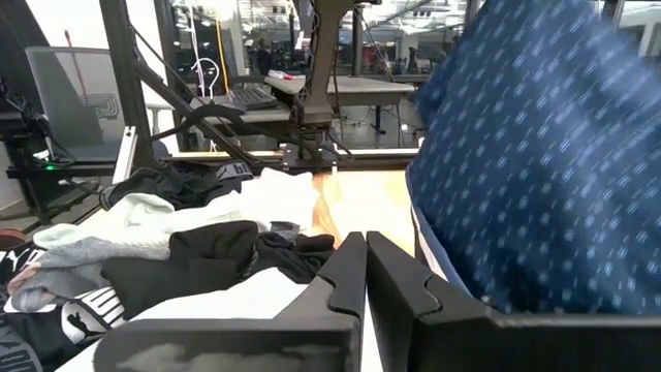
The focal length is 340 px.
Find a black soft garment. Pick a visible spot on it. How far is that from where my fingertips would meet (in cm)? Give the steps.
Where the fingertips would meet: at (369, 243), depth ~ 10.9 cm
Black soft garment: at (205, 267), depth ~ 35.3 cm
Ahead = object depth - fingertip depth = 35.3 - 10.9 = 24.4 cm
Right of the fingertips ~ -15.1 cm
Down from the fingertips ~ 6.7 cm
Straight-line distance = sqrt(ahead**2 + right**2 + down**2) = sqrt(24.4**2 + (-15.1)**2 + 6.7**2) = 29.5 cm
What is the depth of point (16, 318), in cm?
29.0
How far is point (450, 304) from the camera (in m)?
0.060
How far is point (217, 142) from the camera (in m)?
0.723
